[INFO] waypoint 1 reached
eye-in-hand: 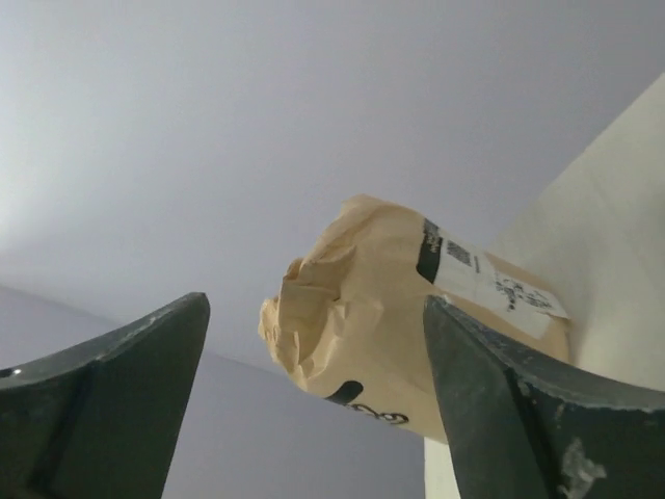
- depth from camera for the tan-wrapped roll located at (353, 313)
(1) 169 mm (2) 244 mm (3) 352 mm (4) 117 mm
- (1) 169 mm
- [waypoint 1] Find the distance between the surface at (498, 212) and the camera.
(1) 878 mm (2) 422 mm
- (2) 422 mm
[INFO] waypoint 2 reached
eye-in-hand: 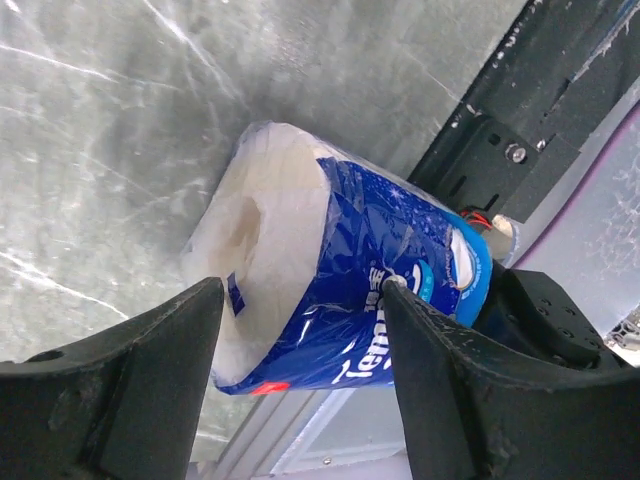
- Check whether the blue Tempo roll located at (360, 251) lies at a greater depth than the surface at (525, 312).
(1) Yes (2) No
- (2) No
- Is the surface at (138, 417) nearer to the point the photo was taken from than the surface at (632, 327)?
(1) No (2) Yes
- (2) Yes
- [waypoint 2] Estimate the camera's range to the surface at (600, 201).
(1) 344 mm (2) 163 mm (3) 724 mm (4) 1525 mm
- (1) 344 mm
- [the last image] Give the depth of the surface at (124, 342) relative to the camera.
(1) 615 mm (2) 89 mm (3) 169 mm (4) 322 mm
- (2) 89 mm
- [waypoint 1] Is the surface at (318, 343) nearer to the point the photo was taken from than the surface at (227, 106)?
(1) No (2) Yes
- (2) Yes
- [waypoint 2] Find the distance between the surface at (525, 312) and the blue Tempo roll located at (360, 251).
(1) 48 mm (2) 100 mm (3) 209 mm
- (2) 100 mm
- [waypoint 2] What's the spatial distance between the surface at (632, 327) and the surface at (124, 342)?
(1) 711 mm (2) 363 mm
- (1) 711 mm
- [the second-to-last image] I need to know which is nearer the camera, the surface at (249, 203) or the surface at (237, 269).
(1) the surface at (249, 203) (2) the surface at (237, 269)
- (1) the surface at (249, 203)
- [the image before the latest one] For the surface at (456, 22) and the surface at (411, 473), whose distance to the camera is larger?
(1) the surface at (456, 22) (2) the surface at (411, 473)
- (2) the surface at (411, 473)
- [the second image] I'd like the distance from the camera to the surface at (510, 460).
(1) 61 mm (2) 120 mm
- (1) 61 mm
